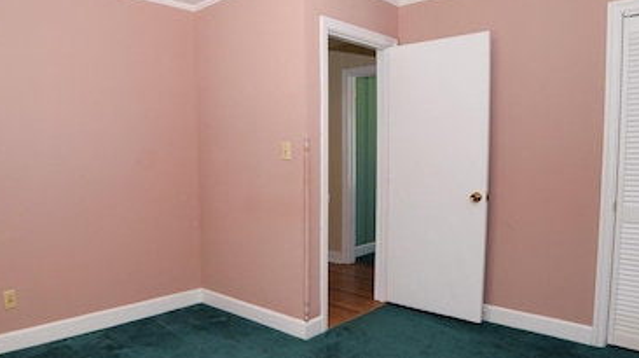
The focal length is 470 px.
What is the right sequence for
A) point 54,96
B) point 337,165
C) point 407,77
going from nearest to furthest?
point 54,96 → point 407,77 → point 337,165

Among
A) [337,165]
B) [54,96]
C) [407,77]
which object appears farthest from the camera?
[337,165]

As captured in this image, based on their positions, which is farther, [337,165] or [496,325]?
[337,165]

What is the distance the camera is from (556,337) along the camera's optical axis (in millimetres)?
3203

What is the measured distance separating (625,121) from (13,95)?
3680 millimetres

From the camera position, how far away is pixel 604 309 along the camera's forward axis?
3.06 metres

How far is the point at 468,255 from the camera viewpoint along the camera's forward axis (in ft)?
11.2

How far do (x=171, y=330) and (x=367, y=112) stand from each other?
350cm

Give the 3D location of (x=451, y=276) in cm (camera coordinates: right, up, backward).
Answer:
(94, -71, -350)

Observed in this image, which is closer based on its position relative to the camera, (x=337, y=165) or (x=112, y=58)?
(x=112, y=58)

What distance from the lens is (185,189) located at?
3736mm

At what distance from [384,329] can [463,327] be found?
0.55m

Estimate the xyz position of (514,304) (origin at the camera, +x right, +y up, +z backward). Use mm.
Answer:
(1346, -883, -3396)

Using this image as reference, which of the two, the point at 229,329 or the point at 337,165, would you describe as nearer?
the point at 229,329

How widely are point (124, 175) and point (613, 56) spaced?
3.24 meters

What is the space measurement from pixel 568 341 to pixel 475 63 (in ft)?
6.28

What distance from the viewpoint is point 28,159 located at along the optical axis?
2.86m

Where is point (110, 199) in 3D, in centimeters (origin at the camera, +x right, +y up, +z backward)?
(-149, -15, -326)

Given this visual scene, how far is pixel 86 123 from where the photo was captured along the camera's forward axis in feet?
10.2

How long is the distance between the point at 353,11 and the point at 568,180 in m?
1.80

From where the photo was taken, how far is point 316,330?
126 inches

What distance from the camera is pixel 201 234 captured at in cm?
383

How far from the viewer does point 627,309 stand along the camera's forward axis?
3005 millimetres
